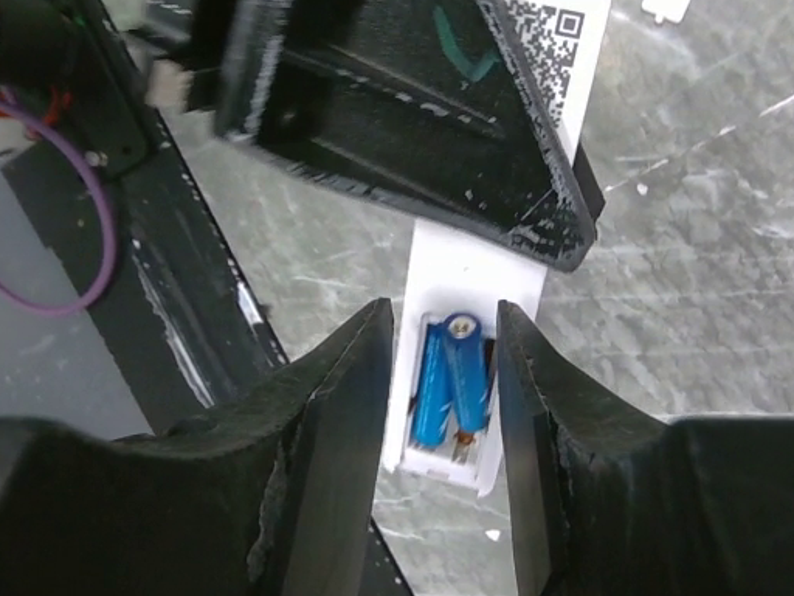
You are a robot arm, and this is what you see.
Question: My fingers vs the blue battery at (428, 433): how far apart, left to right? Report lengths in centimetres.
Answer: About 0.4 cm to the left.

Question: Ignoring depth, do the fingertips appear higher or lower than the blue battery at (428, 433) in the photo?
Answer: The fingertips are higher in the photo.

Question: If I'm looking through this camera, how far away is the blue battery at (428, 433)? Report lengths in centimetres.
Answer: Somewhere near 17.7 cm.

